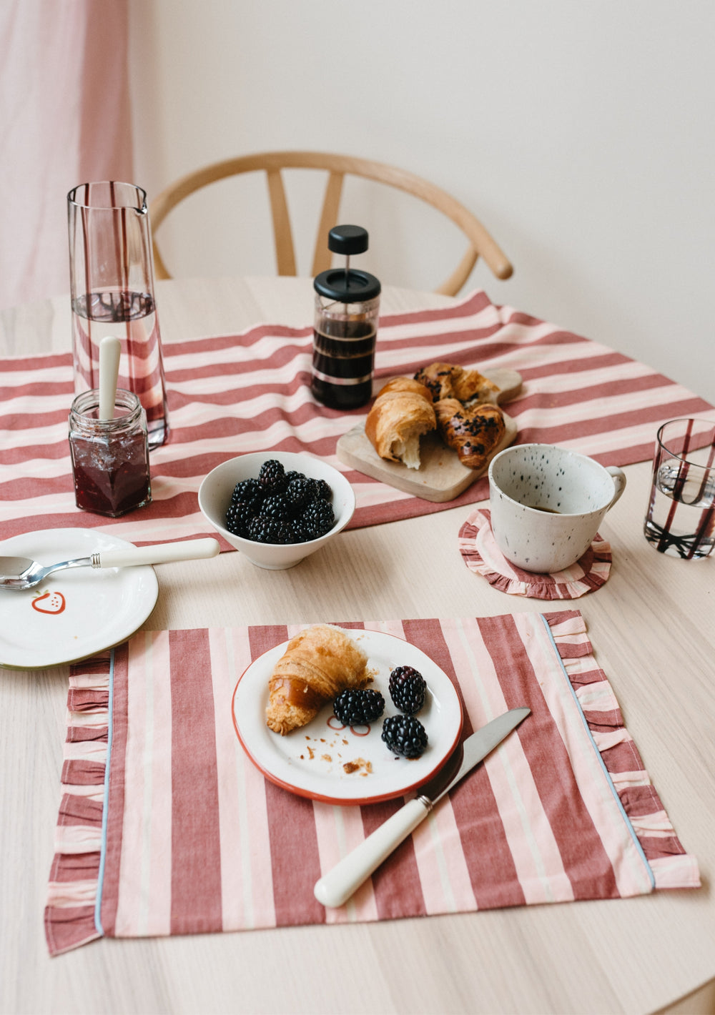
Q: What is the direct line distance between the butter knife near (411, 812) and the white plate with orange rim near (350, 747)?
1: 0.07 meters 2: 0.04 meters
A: 1
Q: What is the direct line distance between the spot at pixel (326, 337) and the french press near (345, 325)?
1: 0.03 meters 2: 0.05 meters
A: 1
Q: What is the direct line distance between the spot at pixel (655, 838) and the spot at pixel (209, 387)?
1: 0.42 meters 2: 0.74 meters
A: 2
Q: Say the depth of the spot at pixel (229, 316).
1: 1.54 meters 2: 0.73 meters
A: 1
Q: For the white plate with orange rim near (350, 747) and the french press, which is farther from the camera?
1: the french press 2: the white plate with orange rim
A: 1
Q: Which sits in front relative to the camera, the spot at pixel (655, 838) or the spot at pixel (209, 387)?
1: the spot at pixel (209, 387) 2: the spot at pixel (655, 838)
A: 2
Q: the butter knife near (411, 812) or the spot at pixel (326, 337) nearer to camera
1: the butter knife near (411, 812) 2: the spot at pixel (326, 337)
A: 1
